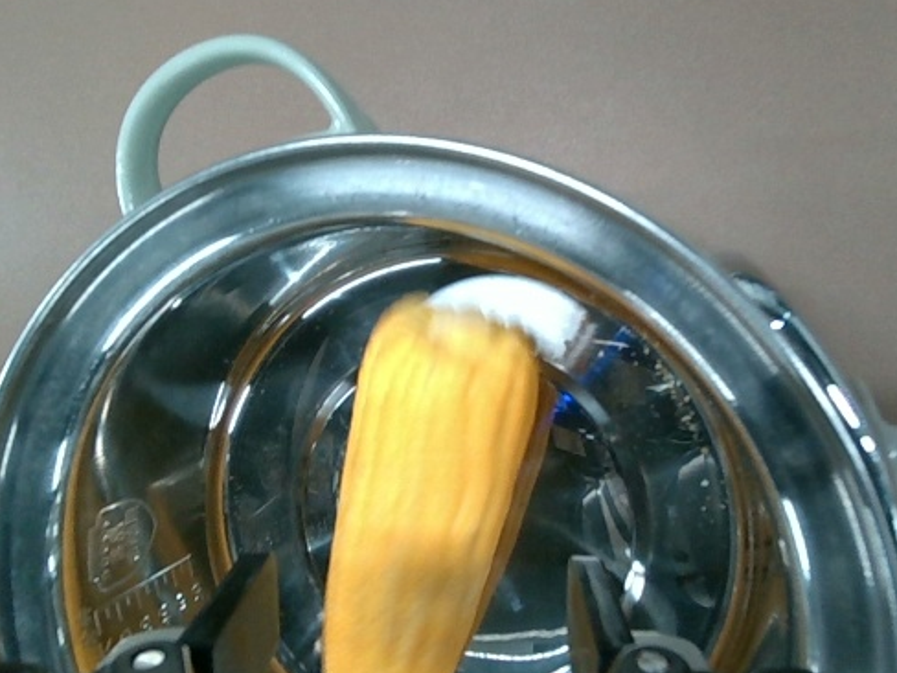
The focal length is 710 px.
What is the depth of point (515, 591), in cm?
25.4
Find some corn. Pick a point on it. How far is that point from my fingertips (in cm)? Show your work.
Where the fingertips would meet: at (426, 591), depth ~ 16.4 cm
Corn: at (445, 444), depth ~ 18.8 cm
Ahead = object depth - fingertip depth = 18.8 - 16.4 = 2.4 cm
Right of the fingertips ~ 0.4 cm
Down from the fingertips ~ -3.0 cm
Distance = sqrt(ahead**2 + right**2 + down**2) = sqrt(2.4**2 + 0.4**2 + (-3.0)**2) = 3.9 cm
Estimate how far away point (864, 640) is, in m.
0.147
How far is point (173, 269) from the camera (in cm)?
18.0
